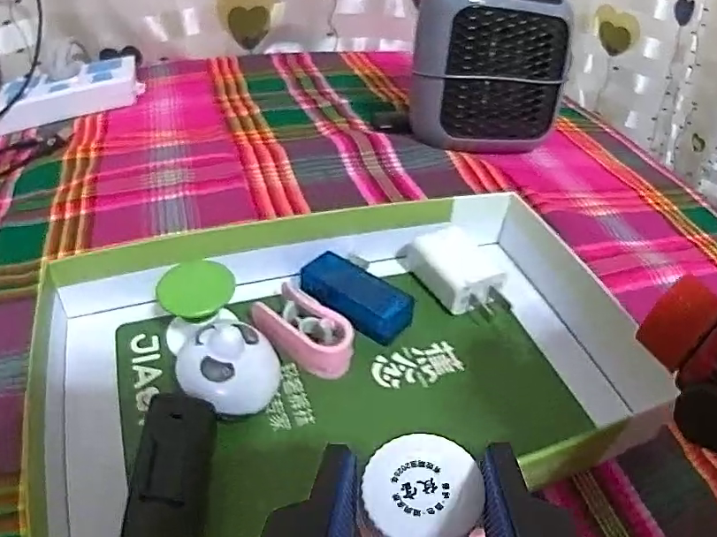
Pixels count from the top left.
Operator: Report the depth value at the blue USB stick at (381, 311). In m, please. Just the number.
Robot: 0.233
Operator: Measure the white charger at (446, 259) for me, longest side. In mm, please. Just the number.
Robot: 46
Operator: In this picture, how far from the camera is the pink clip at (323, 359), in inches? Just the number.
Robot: 8.4
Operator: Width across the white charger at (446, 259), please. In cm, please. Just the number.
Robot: 3.3
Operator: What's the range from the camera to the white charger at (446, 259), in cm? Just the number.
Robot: 25.8
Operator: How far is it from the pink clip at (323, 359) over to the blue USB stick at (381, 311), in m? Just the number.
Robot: 0.036
